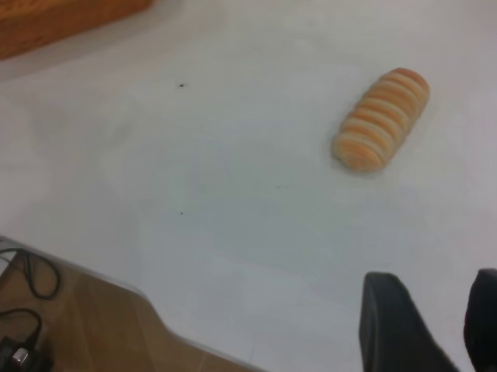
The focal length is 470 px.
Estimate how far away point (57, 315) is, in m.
1.30
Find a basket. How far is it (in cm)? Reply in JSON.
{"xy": [46, 24], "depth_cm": 55.4}
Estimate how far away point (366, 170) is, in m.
0.49
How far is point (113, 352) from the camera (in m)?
1.26
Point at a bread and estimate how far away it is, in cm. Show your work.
Pixel: (382, 120)
Opposite edges: (356, 103), (407, 137)
Span in pixels = sqrt((407 - 356)**2 + (137 - 103)**2) = 61 px
Actual span ~ 6.4 cm
Depth = focal length * actual span / span in pixels = 470 * 6.4 / 61 = 49.3 cm
